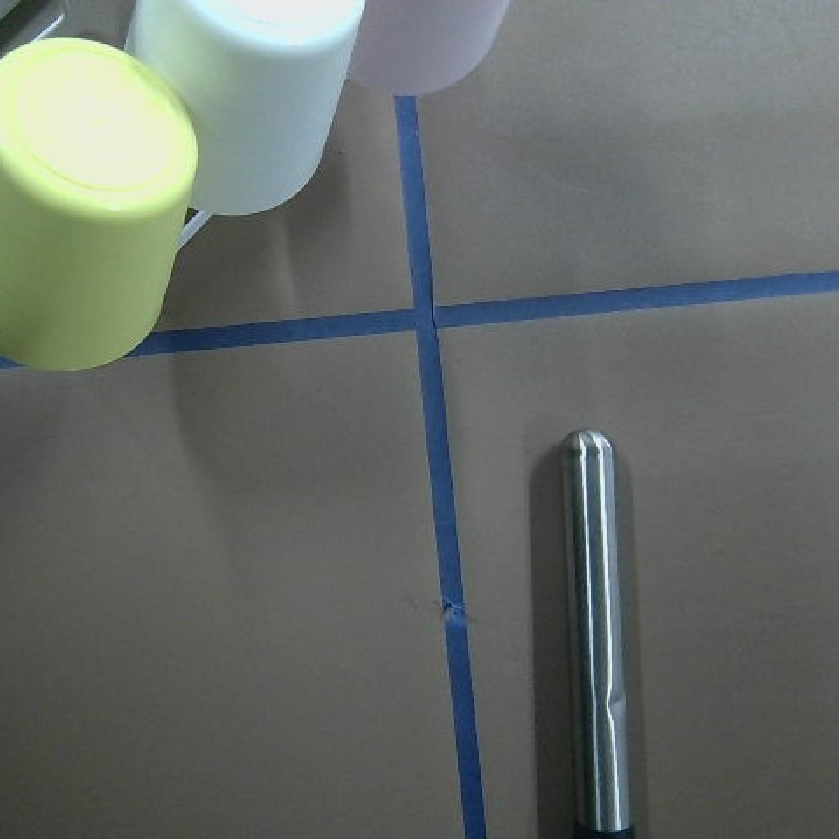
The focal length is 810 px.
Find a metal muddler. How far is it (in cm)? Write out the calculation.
Position in the image: (586, 453)
Endpoints: (570, 635), (618, 633)
Size in pixels = √((618 - 570)² + (635 - 633)²) = 48 px
Actual size ≈ 2.1 cm
Depth = focal length × actual size / size in pixels = 810 × 2.1 / 48 = 35.4 cm
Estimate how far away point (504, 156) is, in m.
0.368
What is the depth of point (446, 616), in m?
0.367
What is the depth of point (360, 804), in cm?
36.6
